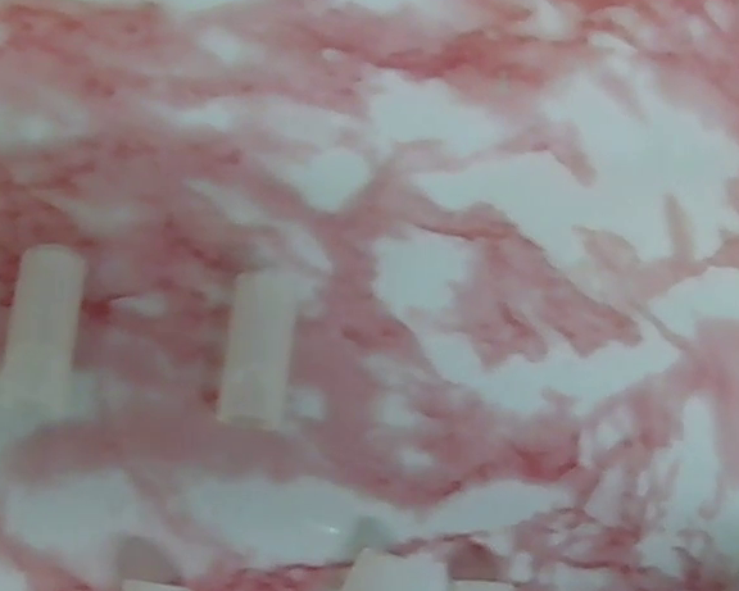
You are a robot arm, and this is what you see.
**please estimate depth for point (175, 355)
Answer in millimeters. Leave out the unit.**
203

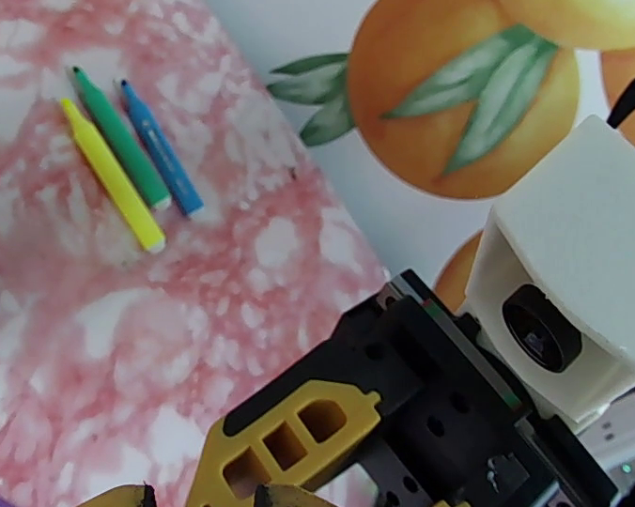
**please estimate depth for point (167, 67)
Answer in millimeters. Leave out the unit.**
538

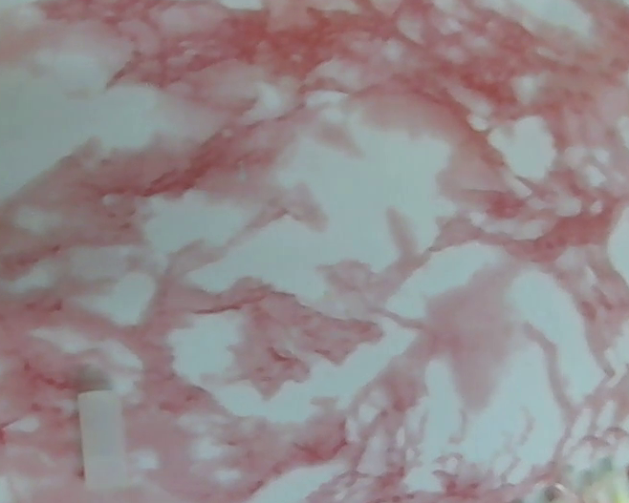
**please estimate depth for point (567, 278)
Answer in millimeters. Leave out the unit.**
330

